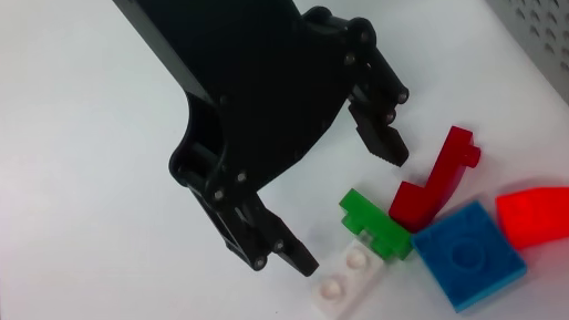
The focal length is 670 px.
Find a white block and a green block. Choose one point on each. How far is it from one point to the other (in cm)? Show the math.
White block: pixel (349, 275), depth ≈ 28.2 cm
Green block: pixel (364, 217), depth ≈ 28.1 cm
Offset in the image plane ≈ 2.5 cm
Depth offset = 28.2 - 28.1 = 0.1 cm
Straight-line distance = sqrt(offset in the image plane^2 + depth offset^2) = sqrt(2.5^2 + 0.1^2) = 2.5 cm
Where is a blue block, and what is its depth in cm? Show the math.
Position in the image: (473, 261)
Edges: (435, 277), (500, 233)
Apparent size = sqrt((500 - 435)^2 + (277 - 233)^2) = 78 px
True size ≈ 3.0 cm
Distance = focal length * true size / apparent size = 670 * 3.0 / 78 = 25.8 cm
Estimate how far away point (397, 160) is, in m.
0.277
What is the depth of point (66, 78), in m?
0.403
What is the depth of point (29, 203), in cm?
36.2
